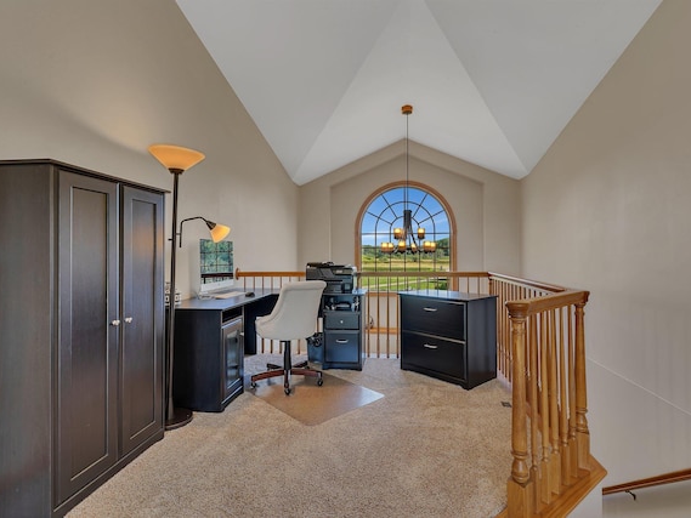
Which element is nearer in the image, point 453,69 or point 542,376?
point 542,376

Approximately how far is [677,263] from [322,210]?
215 inches

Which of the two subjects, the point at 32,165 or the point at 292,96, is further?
the point at 292,96

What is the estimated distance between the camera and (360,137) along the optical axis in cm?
586

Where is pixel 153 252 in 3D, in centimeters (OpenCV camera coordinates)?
(-117, -4, 224)

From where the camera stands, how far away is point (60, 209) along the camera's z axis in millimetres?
1611

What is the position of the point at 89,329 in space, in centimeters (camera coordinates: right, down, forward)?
(-124, 34, 179)

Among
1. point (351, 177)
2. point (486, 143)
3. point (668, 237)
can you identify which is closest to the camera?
point (668, 237)

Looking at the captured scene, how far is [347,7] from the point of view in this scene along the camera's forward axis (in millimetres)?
3265

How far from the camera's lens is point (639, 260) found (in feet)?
8.84

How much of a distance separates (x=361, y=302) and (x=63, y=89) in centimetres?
274

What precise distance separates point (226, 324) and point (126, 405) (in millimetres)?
835

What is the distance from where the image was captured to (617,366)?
9.72 feet

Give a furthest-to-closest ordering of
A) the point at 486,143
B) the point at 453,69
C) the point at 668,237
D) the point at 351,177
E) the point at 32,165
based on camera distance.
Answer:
the point at 351,177
the point at 486,143
the point at 453,69
the point at 668,237
the point at 32,165

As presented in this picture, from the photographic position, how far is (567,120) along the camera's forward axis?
157 inches

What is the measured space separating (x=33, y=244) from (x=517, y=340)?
2131 millimetres

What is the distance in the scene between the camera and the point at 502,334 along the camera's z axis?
3497 mm

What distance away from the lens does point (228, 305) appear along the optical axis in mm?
2791

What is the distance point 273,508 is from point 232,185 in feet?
11.0

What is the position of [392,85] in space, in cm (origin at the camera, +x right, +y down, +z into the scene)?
(60, -219, 457)

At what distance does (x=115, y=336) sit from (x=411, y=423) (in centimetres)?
189

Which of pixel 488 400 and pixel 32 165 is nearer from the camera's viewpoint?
pixel 32 165

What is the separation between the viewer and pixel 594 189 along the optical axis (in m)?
3.49
